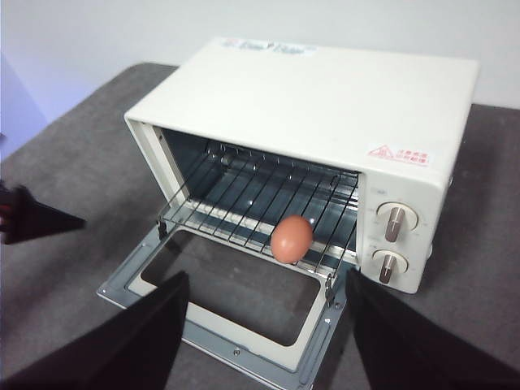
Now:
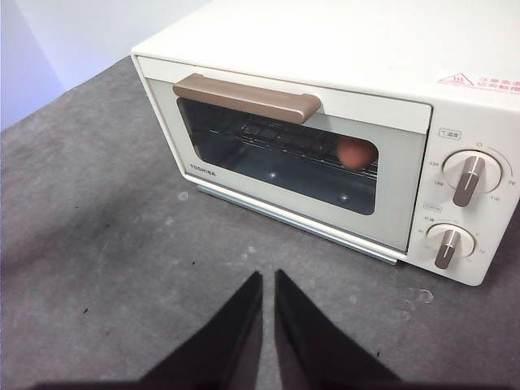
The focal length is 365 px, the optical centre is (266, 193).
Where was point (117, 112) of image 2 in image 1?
[103, 144]
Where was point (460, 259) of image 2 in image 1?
[398, 275]
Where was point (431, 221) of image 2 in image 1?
[375, 248]
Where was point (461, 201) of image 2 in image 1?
[391, 239]
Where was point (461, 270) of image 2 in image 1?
[400, 283]
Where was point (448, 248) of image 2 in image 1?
[387, 269]
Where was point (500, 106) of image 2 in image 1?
[410, 176]
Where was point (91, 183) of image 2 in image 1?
[88, 216]
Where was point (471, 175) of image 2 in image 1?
[394, 223]
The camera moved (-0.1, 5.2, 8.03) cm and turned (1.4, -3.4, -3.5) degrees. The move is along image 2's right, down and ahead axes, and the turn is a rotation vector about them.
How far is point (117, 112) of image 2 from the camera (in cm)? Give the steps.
In image 1: (103, 144)
Lens distortion: small
Without the rotation = (103, 144) rotated by (-1.4, 3.4, 3.5) degrees = (132, 145)
Parallax in y = 145 - 112 = 33 px
Pixels from centre = 145 - 193 = -48 px
Depth = (focal length × move down - pixels from centre × move ahead) / parallax = (365 × 5.2 - (-48) × 8.03) / 33 = (1898 - (-385.44)) / 33 = 2283.44 / 33 = 69.2 cm
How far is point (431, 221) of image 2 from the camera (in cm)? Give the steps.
In image 1: (375, 248)
Lens distortion: small
Without the rotation = (375, 248) rotated by (-1.4, 3.4, 3.5) degrees = (396, 266)
Parallax in y = 266 - 221 = 45 px
Pixels from centre = 266 - 193 = 73 px
Depth = (focal length × move down - pixels from centre × move ahead) / parallax = (365 × 5.2 - 73 × 8.03) / 45 = (1898 - 586.19) / 45 = 1311.81 / 45 = 29.2 cm
